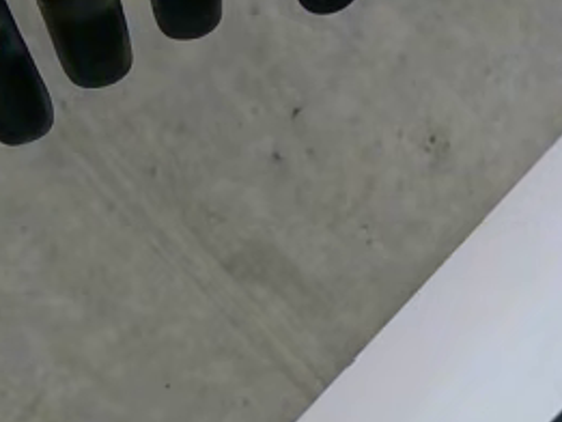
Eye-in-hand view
Operator: Estimate the distance between the camera and pixel column 509, row 386.
Robot: 40.0 cm
Operator: Estimate the distance between the camera and pixel column 448, row 403.
Robot: 43.6 cm
Operator: Estimate the distance between the camera and pixel column 414, row 67.
Robot: 70.5 cm
Operator: Estimate the distance between the camera and pixel column 466, row 224.
Robot: 69.7 cm
Operator: Estimate the distance between the camera and pixel column 496, row 414.
Robot: 38.6 cm
Operator: Estimate the distance between the camera and pixel column 545, row 26.
Robot: 75.4 cm
Operator: Give the depth of pixel column 268, row 44 relative to the camera.
Robot: 66.8 cm
Operator: What distance separates pixel column 448, row 403 from pixel column 466, row 224?
Robot: 28.4 cm
